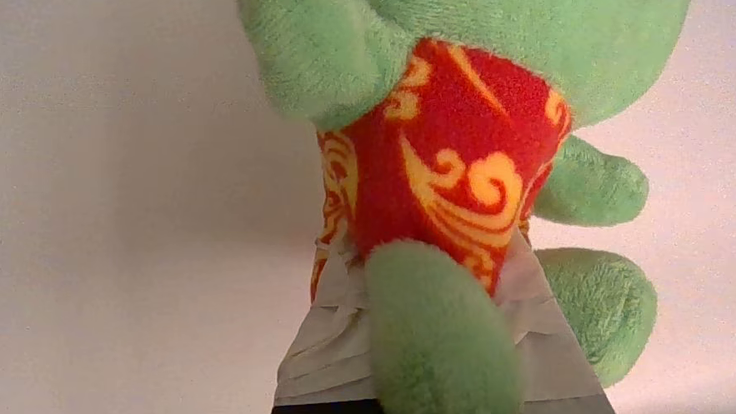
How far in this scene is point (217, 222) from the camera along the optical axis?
189 mm

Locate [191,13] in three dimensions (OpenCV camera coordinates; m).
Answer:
(-0.067, -0.073, 0.210)

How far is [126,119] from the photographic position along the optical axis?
18.8 centimetres

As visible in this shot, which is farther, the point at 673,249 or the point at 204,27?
the point at 673,249

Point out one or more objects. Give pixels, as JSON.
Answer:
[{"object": "green frog", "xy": [471, 63]}]

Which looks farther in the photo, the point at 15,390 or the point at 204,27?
the point at 204,27

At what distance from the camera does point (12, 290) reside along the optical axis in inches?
6.31

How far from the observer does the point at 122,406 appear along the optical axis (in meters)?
0.161

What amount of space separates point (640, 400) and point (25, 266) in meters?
0.248

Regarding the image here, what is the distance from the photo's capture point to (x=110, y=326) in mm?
166

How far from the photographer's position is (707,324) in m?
0.260

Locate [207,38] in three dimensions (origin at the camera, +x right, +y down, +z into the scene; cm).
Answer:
(-6.0, -6.4, 20.9)

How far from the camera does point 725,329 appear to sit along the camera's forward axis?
0.264 metres

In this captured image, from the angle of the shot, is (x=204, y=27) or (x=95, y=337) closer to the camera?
(x=95, y=337)

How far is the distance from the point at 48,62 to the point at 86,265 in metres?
0.071

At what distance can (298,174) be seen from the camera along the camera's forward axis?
20.5 centimetres

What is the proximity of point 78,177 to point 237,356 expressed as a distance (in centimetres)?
7.8

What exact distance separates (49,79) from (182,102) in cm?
4.3
